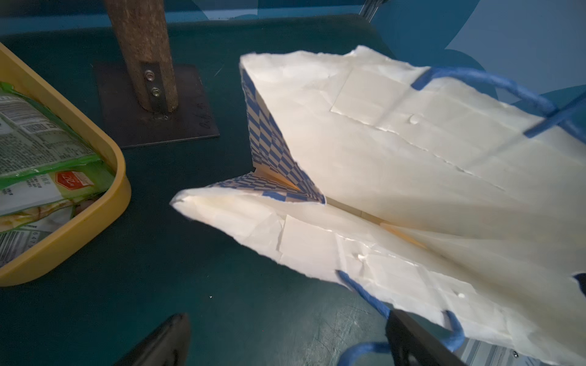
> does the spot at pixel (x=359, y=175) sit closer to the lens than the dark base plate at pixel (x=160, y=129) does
Yes.
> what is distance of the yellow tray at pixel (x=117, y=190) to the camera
192 mm.
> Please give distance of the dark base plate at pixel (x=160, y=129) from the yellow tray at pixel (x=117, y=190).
123 mm.
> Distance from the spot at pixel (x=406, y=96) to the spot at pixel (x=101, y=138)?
260 mm.
